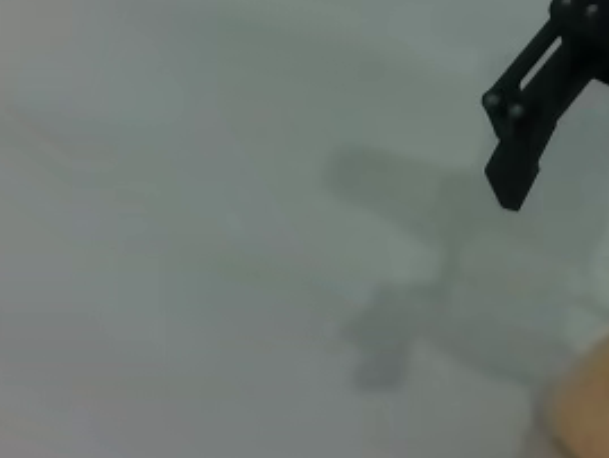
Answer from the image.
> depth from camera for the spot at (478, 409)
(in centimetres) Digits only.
49.6
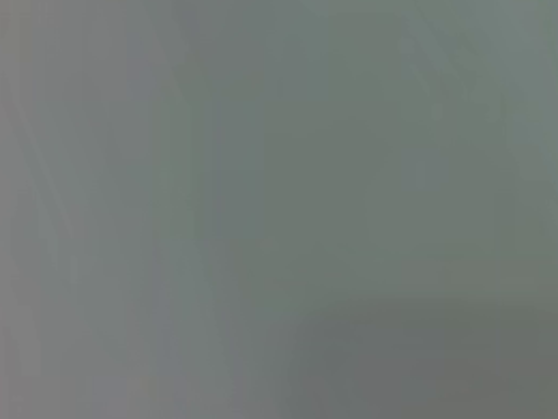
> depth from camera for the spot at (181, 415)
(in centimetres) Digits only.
28.3
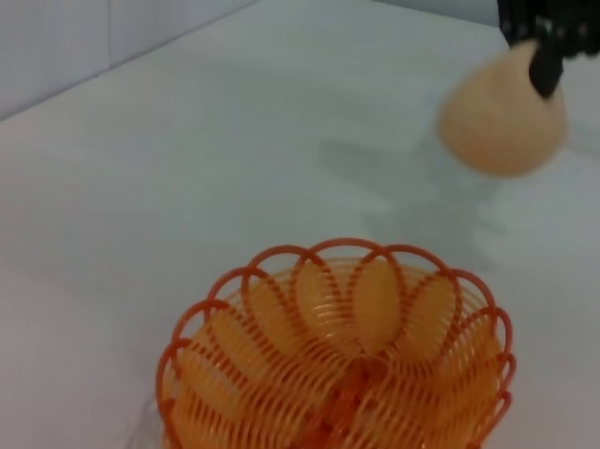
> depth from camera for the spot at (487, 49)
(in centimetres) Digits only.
86.9
